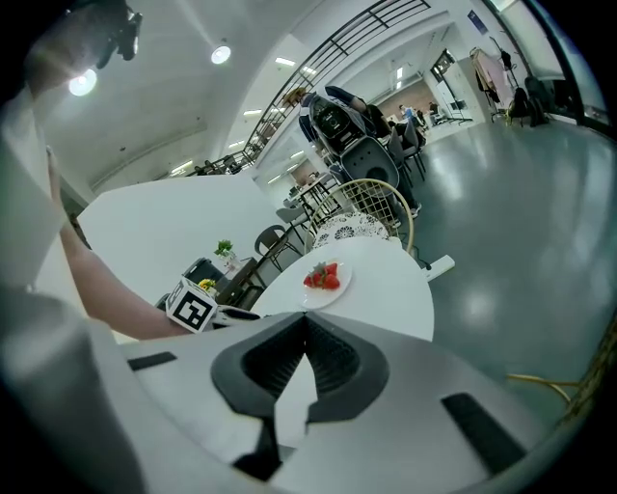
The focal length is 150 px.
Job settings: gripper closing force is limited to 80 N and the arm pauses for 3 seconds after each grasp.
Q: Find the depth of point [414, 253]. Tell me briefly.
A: The camera sees point [414, 253] at a depth of 0.99m.
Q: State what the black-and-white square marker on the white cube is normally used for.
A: It is normally used to let a camera identify and track the position of the thing it is attached to.
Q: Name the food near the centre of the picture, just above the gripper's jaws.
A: It is a small group of red strawberries.
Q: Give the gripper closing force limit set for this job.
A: The gripper closing force is limited to 80 N.
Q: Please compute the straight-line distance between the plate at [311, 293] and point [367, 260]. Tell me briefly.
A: The Euclidean distance from the plate at [311, 293] to point [367, 260] measures 0.15m.
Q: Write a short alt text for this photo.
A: Fisheye view from a gripper facing a round white table in a large indoor space with people and chairs in the background.
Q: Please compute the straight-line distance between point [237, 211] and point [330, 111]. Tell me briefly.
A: The segment joining point [237, 211] and point [330, 111] has a length of 3.05m.
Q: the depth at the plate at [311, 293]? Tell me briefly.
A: The distance between the lens and the plate at [311, 293] is 0.33m.
